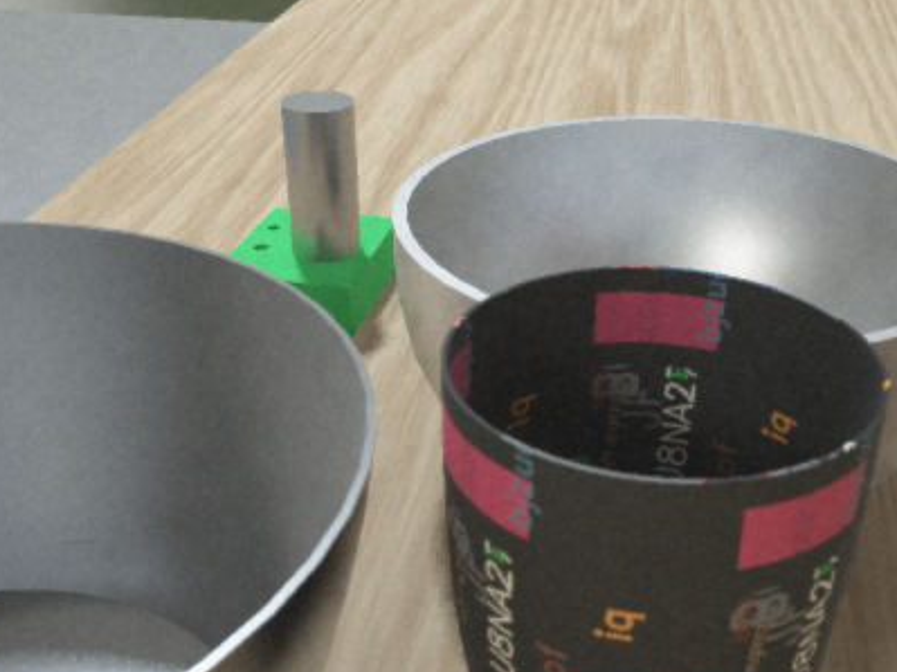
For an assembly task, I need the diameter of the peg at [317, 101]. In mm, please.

28

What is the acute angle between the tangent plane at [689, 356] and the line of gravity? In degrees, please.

1

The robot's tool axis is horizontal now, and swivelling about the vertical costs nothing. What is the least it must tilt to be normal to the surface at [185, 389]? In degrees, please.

15

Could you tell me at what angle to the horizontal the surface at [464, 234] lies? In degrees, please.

79

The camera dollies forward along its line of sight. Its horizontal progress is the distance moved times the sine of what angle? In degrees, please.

62

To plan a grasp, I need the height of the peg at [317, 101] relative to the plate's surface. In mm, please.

62

